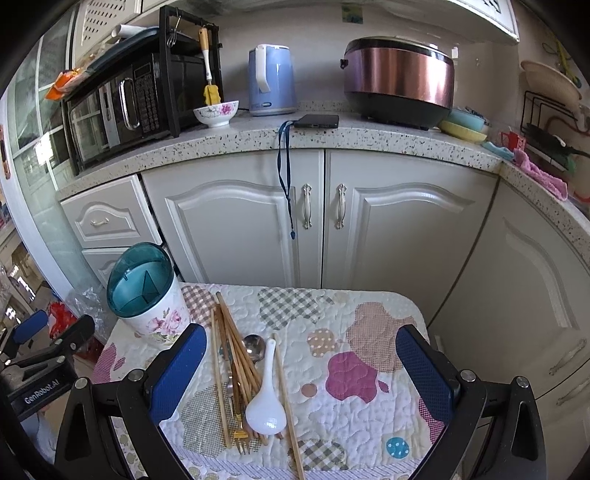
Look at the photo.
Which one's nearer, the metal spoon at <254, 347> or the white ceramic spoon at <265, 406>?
The closer one is the white ceramic spoon.
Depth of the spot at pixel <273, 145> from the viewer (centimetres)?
I'd estimate 38.1 cm.
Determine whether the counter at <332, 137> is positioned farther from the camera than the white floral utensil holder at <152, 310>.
yep
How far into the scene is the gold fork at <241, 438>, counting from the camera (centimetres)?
About 21.2 cm from the camera.
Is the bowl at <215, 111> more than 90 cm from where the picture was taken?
nope
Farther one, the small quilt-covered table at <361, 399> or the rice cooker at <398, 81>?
Looks like the rice cooker.
